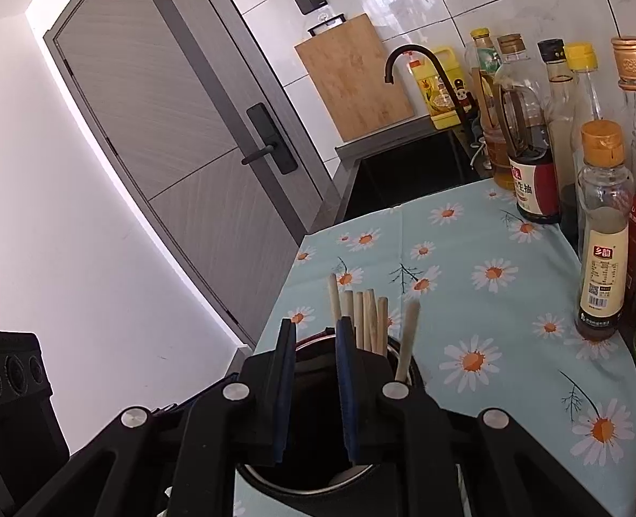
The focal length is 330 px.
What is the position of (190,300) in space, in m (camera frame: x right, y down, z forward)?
(-0.681, 0.230, 1.679)

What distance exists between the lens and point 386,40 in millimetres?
833

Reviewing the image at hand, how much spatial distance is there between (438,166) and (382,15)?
19.98 inches

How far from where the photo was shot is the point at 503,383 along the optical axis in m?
0.260

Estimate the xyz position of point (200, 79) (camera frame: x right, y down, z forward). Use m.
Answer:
(-0.436, -0.659, 1.041)

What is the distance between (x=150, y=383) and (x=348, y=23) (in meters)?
1.649

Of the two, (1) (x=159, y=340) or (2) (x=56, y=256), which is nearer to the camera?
(2) (x=56, y=256)

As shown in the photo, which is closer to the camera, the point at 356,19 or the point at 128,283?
the point at 356,19

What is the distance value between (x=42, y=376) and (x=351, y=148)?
1.054m

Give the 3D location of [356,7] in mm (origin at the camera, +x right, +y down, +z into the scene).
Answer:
(120, -755, 785)

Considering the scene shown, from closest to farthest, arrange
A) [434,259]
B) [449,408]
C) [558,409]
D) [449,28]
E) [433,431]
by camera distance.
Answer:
[433,431]
[558,409]
[449,408]
[434,259]
[449,28]

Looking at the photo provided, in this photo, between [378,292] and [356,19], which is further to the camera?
[356,19]

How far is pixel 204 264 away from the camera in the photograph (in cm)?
159.2

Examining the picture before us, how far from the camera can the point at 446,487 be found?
0.049 meters

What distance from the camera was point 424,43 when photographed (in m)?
0.813

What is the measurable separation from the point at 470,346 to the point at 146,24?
142.2 cm

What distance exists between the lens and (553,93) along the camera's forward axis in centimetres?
25.9

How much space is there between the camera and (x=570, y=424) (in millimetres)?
190

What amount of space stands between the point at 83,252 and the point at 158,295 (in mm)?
449

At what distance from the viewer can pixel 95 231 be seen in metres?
1.243

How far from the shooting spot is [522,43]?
0.284 m

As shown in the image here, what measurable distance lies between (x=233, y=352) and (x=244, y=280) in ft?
1.788

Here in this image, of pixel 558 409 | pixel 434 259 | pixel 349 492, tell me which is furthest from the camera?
pixel 434 259
